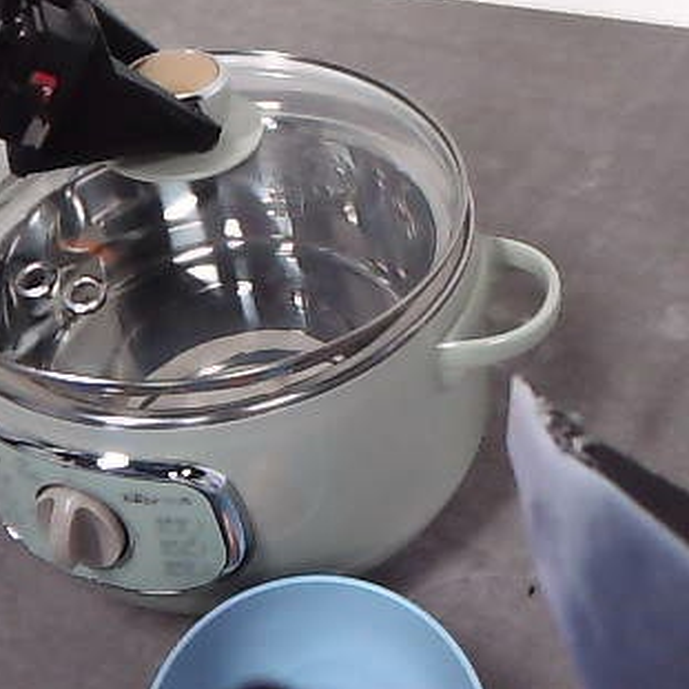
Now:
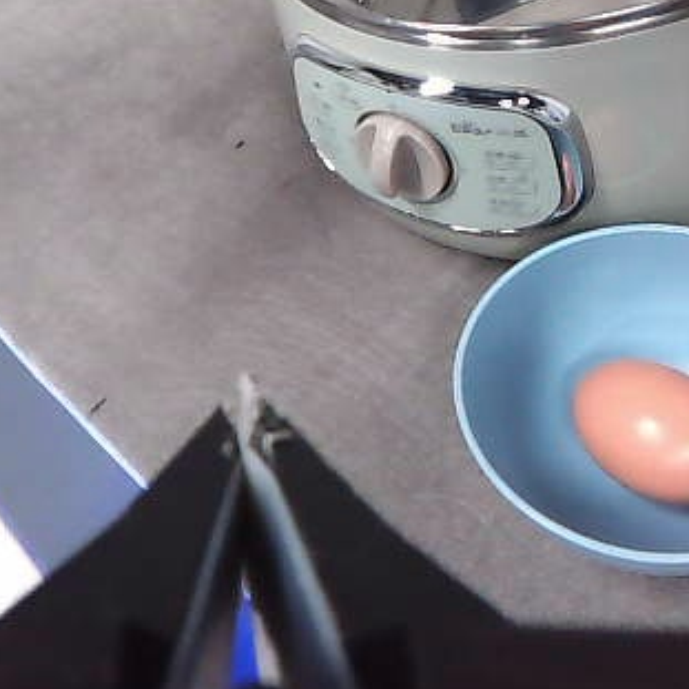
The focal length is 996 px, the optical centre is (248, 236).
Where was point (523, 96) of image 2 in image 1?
[186, 467]
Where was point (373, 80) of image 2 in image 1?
[51, 456]
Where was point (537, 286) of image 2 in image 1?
[214, 645]
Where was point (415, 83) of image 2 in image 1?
[91, 458]
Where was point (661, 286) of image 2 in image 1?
[324, 632]
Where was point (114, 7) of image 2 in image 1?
out of view
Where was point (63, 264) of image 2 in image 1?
out of view
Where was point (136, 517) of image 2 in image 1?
on the gripper
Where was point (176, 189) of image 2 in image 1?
out of view
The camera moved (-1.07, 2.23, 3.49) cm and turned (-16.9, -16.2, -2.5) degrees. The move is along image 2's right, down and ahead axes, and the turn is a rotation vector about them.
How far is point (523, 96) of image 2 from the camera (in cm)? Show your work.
Same point in image 1: (186, 467)
Lens distortion: small
Corrected for the turn = (186, 467) rotated by (16.9, 16.2, 2.5) degrees = (468, 172)
Shift in y = 172 - 96 = 76 px
Pixels from centre = 172 - 236 = -64 px
Depth = (focal length * move down - pixels from centre * move ahead) / shift = (996 * 2.23 - (-64) * 3.49) / 76 = (2221.08 - (-223.36)) / 76 = 2444.44 / 76 = 32.2 cm
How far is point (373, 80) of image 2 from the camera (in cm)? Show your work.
Same point in image 1: (51, 456)
Lens distortion: small
Corrected for the turn = (51, 456) rotated by (16.9, 16.2, 2.5) degrees = (336, 153)
Shift in y = 153 - 80 = 73 px
Pixels from centre = 153 - 236 = -83 px
Depth = (focal length * move down - pixels from centre * move ahead) / shift = (996 * 2.23 - (-83) * 3.49) / 73 = (2221.08 - (-289.67)) / 73 = 2510.75 / 73 = 34.4 cm
